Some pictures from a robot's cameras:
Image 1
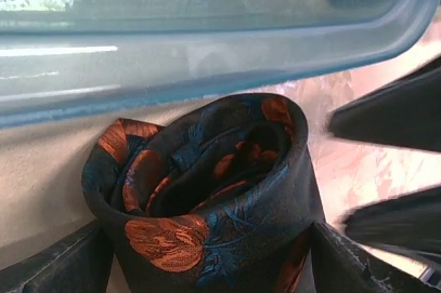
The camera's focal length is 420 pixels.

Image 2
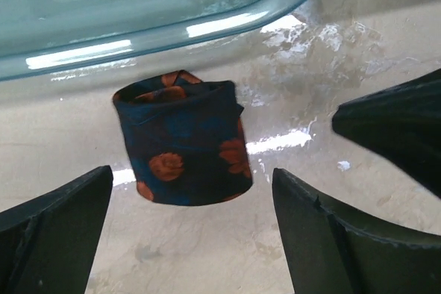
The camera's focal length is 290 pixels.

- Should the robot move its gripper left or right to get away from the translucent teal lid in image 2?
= right
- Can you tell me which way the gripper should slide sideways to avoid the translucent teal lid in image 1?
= right
